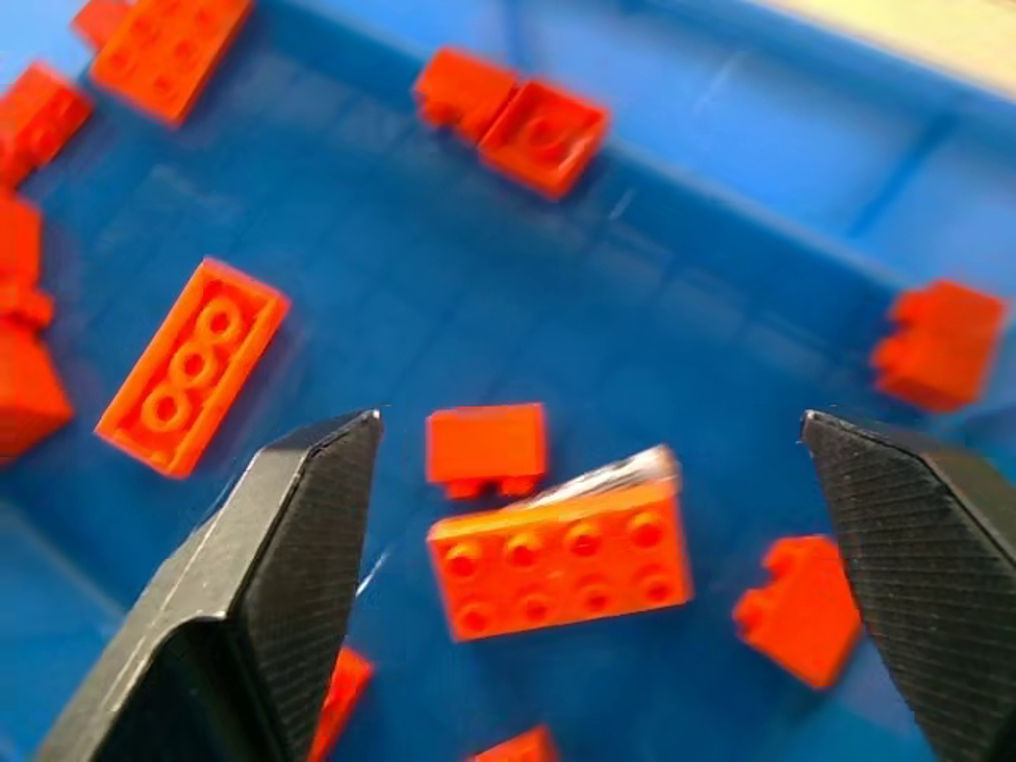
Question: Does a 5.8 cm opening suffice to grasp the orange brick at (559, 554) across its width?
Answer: yes

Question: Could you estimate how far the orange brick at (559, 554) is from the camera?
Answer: 14.6 cm

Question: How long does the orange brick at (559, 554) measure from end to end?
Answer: 5.8 cm

